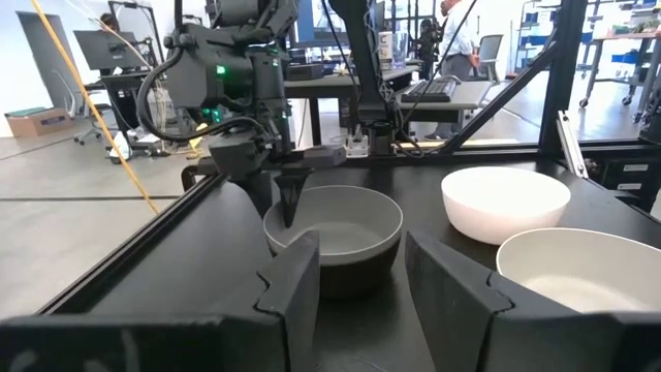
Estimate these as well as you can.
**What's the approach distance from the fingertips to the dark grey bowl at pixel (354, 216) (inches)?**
12.4

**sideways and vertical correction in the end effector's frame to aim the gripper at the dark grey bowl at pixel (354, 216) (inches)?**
0.7 right and 5.2 down

